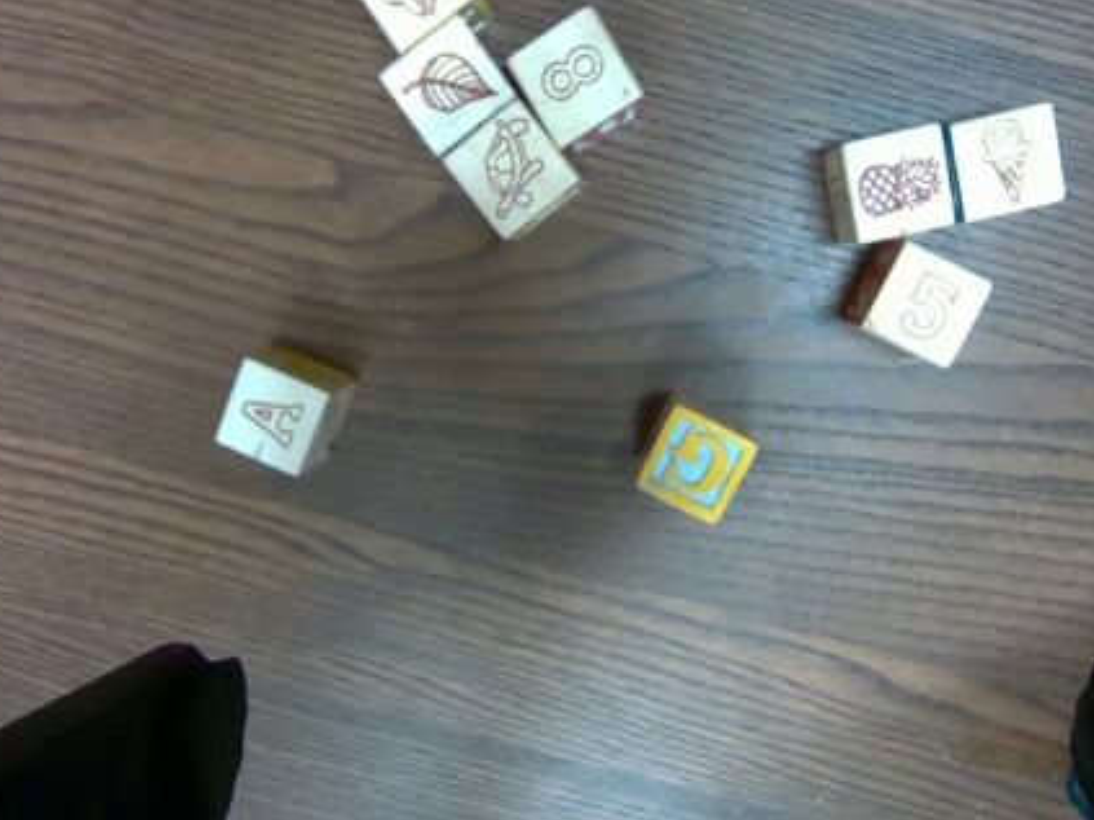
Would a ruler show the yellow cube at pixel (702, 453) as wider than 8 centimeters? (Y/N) N
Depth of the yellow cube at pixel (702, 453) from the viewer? 26.5 centimeters
